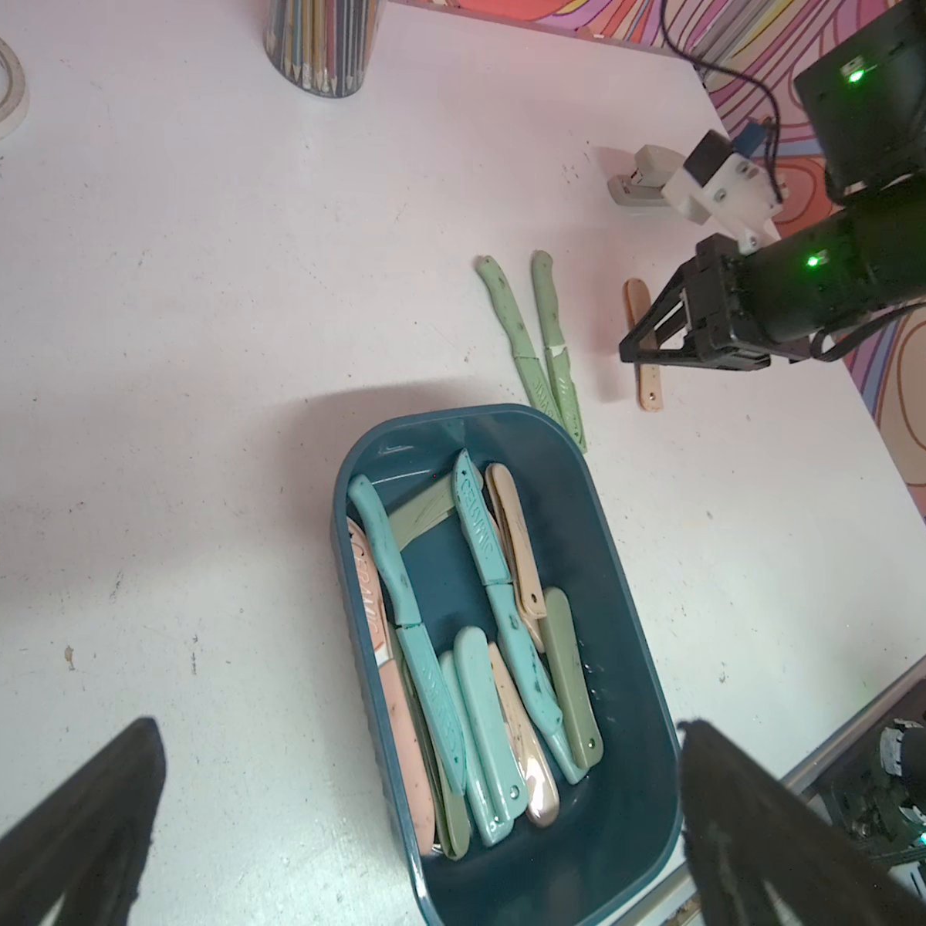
How far should the end effector advance along its axis to be level with the green knife near (547, 306), in centimetres? Leave out the unit.
37.4
left/right distance from the fingertips to the green knife near (547, 306)
(Unit: centimetres)
right: 11.1
